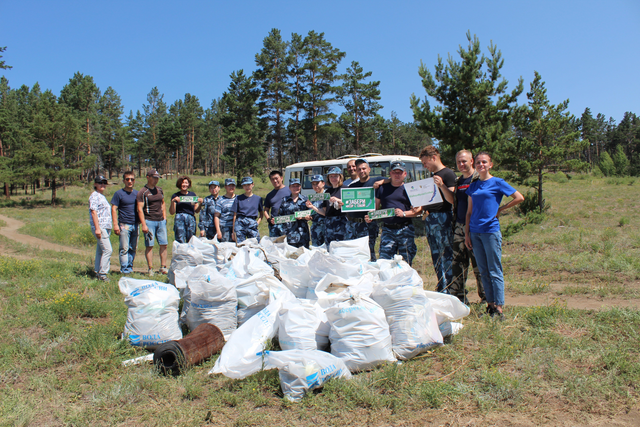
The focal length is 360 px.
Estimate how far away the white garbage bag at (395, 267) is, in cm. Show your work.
Edge pixels: (378, 274), (410, 266)
True size ≈ 34.0 cm
Size in the image = sqrt((410 - 378)^2 + (274 - 266)^2) = 33 px
Depth = focal length * true size / size in the image = 360 * 34.0 / 33 = 370.9 cm
